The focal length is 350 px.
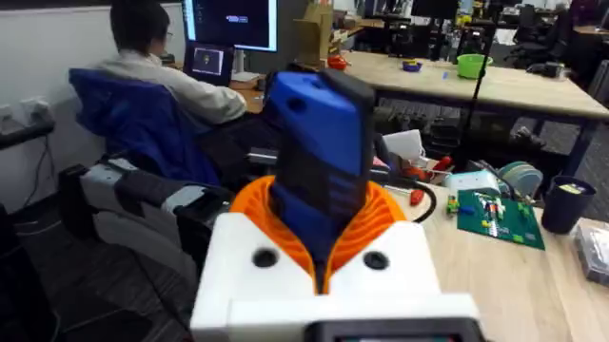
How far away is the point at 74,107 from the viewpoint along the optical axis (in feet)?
7.301

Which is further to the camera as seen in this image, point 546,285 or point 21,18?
point 21,18

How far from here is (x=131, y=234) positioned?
49.0 centimetres

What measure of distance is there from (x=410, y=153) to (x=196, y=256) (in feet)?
2.822

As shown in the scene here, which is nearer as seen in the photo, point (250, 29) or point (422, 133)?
point (250, 29)

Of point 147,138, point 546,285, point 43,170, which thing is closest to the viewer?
point 546,285

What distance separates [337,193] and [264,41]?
192.9 centimetres

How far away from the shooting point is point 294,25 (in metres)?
2.376

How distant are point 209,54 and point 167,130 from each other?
2.184 feet

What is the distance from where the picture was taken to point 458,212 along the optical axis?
0.767 meters

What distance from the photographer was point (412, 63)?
2.603 m

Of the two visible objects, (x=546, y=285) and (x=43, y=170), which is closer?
(x=546, y=285)

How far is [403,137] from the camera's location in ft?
3.738

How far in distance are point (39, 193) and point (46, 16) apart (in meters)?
1.045

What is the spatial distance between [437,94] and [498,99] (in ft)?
1.099

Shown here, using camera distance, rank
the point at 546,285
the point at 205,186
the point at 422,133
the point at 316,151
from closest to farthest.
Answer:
the point at 316,151
the point at 205,186
the point at 546,285
the point at 422,133

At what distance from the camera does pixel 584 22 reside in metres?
5.747

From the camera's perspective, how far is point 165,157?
1.483 metres

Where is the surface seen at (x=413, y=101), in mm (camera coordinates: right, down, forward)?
(653, -406, 2171)

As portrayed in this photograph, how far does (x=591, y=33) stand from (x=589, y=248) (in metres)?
6.189

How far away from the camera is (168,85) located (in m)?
1.448

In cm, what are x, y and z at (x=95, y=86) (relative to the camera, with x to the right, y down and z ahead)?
(-87.9, -32.8, 143.4)

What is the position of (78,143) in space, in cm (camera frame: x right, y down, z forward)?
(-152.2, -14.7, 230.0)
